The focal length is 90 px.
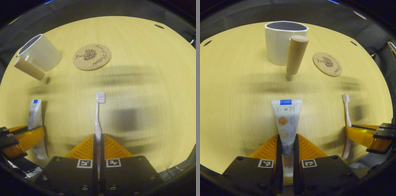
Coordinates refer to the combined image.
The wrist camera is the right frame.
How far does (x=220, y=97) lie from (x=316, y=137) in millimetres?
231

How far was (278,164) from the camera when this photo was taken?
0.06m

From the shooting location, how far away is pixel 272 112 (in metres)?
0.15

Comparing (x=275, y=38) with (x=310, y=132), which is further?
(x=310, y=132)

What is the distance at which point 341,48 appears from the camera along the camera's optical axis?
0.948 ft

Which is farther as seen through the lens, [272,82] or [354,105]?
[354,105]

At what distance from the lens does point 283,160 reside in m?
0.10

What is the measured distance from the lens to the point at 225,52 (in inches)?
6.49

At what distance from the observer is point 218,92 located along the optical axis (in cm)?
13.6

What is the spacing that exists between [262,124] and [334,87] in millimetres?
192

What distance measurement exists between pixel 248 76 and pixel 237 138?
0.15 m

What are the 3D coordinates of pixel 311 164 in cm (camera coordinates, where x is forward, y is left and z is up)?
(5.9, -1.5, -7.1)

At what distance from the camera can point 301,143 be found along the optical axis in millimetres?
112

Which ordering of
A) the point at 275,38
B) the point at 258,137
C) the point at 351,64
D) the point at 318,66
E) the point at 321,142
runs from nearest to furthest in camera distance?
the point at 275,38 < the point at 258,137 < the point at 321,142 < the point at 318,66 < the point at 351,64

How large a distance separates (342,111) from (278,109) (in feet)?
0.51

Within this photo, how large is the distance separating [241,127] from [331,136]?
19.2 centimetres

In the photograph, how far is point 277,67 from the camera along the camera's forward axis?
187mm

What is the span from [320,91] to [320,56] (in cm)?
13.0

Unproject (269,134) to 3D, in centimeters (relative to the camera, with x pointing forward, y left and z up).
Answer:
(14.2, 5.1, -7.8)

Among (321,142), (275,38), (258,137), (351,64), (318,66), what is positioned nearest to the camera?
(275,38)

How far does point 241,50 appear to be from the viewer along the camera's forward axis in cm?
17.8

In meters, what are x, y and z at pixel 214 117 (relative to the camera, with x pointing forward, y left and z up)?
(0.119, 0.178, -0.048)

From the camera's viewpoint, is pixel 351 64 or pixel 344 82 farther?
pixel 351 64
